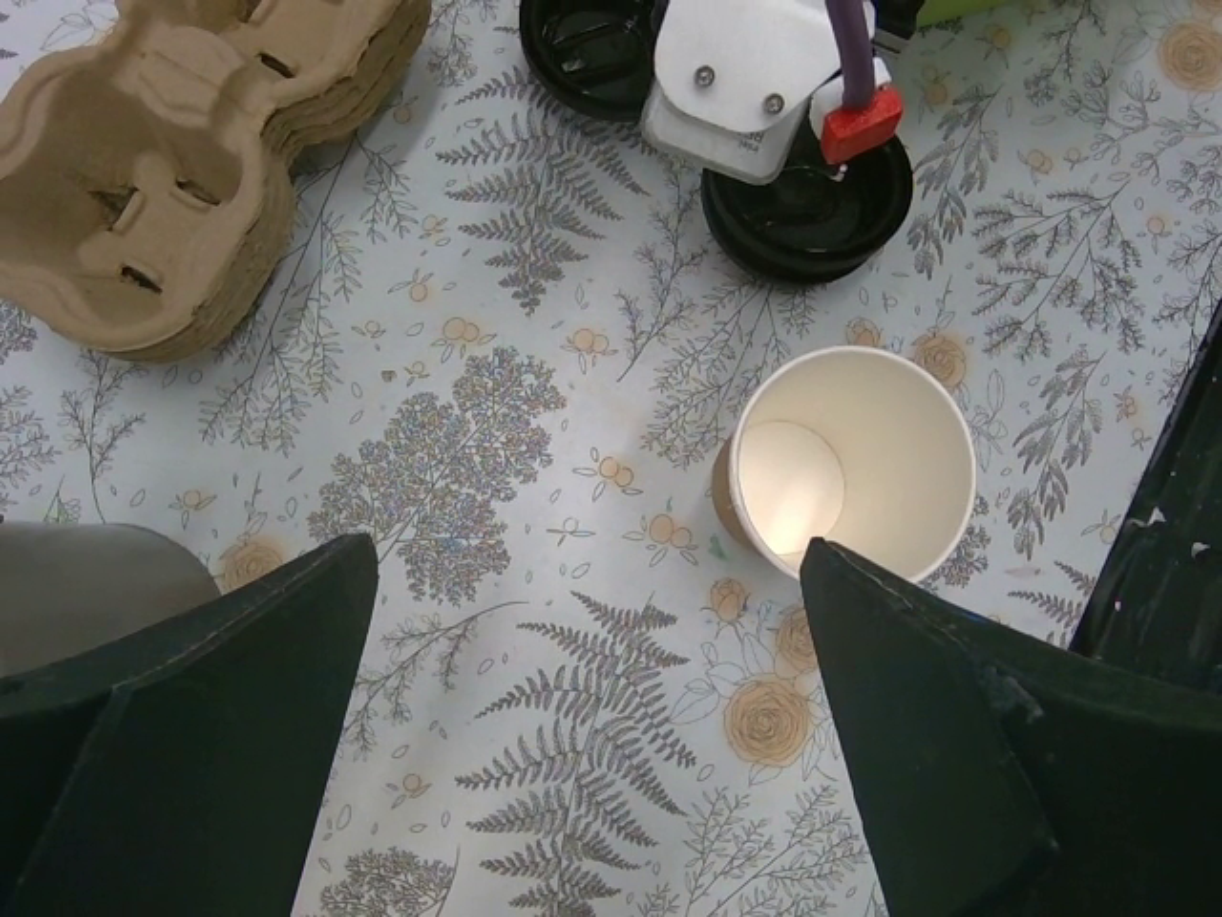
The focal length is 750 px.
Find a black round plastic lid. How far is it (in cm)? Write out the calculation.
Pixel: (808, 228)
Edge pixels: (724, 248), (908, 159)
Span in the image = sqrt((908 - 724)**2 + (248 - 159)**2) = 204 px
Real span ~ 9.0 cm
Depth = focal length * real span / span in the image = 750 * 9.0 / 204 = 33.1 cm
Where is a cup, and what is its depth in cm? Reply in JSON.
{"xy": [850, 449], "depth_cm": 33.4}
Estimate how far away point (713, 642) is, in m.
0.339
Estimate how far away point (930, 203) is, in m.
0.368
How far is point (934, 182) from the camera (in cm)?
37.0
